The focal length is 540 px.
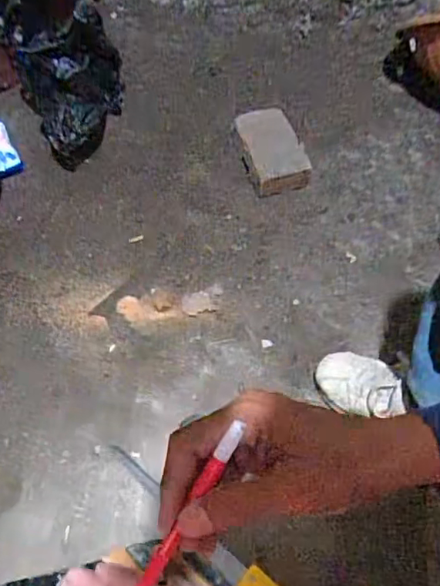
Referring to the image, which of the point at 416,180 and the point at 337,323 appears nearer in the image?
the point at 337,323

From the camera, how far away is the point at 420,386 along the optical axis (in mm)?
670

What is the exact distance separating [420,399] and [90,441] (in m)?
0.44

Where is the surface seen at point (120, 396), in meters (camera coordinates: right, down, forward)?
(-0.149, 0.157, 0.778)

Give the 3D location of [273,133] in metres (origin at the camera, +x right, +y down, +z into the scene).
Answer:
(0.095, -0.290, 1.108)

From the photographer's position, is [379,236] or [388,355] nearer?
[388,355]

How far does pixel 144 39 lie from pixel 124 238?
512 mm

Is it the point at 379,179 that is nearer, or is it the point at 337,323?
the point at 337,323

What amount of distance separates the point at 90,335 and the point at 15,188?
0.35 m

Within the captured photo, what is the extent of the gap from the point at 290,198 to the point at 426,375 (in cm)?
48.8

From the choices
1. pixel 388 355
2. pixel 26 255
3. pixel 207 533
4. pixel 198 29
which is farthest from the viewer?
pixel 198 29

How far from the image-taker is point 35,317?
2.809 feet

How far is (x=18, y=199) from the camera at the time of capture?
99.6 cm

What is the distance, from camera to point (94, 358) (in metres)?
0.81

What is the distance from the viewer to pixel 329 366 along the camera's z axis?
30.94 inches

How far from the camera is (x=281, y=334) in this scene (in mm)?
875

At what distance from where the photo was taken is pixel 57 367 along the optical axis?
0.80 m

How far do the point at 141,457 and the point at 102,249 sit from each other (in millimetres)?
398

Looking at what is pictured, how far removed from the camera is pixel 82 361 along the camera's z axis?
81.1 centimetres

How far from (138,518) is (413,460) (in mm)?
473

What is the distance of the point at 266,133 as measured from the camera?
1.10 metres

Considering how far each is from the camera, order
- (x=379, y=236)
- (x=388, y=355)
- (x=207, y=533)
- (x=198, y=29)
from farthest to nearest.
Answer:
(x=198, y=29)
(x=379, y=236)
(x=388, y=355)
(x=207, y=533)

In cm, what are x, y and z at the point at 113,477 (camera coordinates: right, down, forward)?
(-14.6, 25.6, 69.9)
